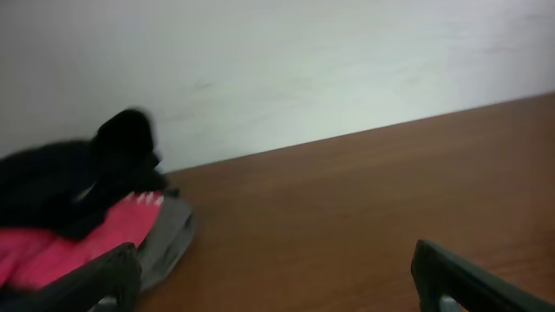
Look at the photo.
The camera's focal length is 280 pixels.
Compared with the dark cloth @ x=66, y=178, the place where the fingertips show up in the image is lower.
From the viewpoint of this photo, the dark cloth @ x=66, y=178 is 30 centimeters away.
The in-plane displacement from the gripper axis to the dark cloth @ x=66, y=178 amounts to 23 centimeters to the left and 8 centimeters down.
